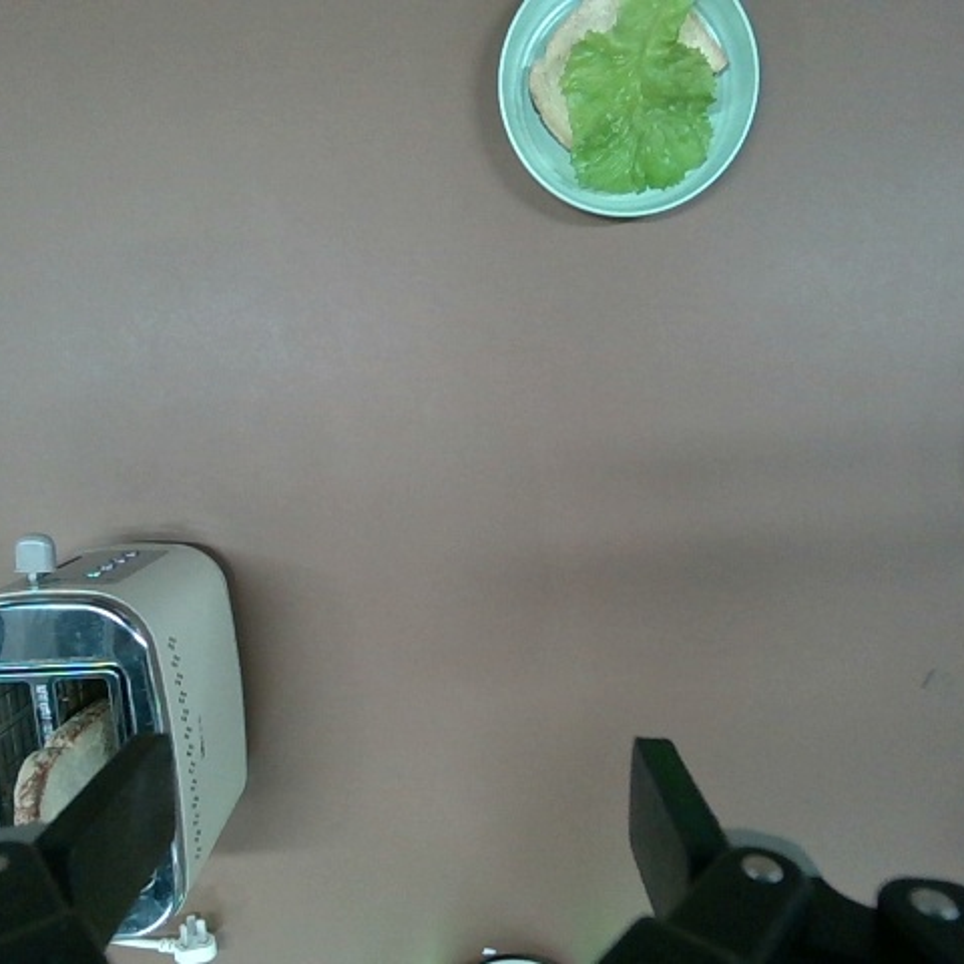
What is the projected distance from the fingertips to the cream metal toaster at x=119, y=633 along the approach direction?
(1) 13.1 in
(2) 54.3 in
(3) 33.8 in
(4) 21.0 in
(1)
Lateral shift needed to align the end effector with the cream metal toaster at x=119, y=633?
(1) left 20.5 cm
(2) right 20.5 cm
(1)
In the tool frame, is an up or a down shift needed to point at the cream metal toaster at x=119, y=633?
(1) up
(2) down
(2)
